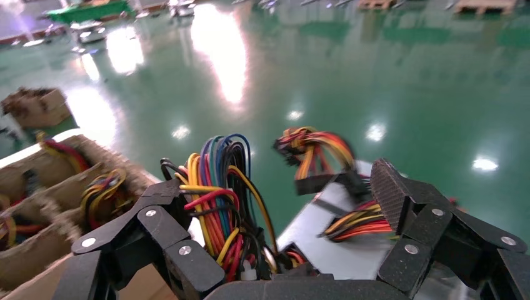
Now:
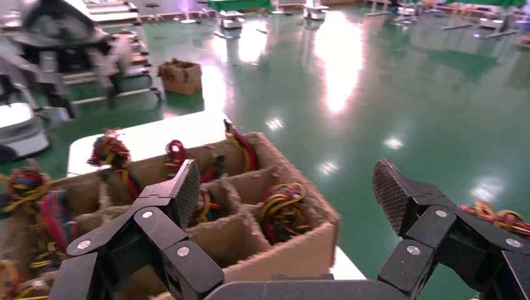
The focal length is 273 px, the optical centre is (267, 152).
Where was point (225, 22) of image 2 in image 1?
[83, 36]
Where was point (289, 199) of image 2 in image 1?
[106, 189]
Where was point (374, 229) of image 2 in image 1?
[286, 196]
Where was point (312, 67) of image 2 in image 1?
[197, 64]
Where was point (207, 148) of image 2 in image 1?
[11, 168]
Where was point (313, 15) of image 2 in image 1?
[181, 12]
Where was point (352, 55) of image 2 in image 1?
[230, 43]
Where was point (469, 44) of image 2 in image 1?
[326, 13]
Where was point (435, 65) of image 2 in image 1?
[304, 37]
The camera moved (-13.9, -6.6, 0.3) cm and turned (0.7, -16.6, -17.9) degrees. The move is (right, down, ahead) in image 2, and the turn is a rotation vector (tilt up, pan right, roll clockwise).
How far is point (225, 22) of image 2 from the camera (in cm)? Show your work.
In image 1: (83, 36)
Lens distortion: small
Corrected for the turn = (83, 36) rotated by (-0.7, 16.6, 17.9) degrees = (218, 19)
Disparity in x = 218 - 225 = -7 px, too small to triangulate
Depth ≈ 578.0 cm
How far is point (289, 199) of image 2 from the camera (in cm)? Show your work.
In image 1: (106, 189)
Lens distortion: small
Corrected for the turn = (106, 189) rotated by (-0.7, 16.6, 17.9) degrees = (195, 154)
Disparity in x = 195 - 289 = -94 px
Pixels from centre = 195 - 267 = -72 px
Depth = (focal length * move right - pixels from centre * move ahead) / disparity = (273 * (-13.9) - (-72) * 0.3) / (-94) = (-3794.7 - (-21.6)) / (-94) = -3773.1 / (-94) = 40.1 cm
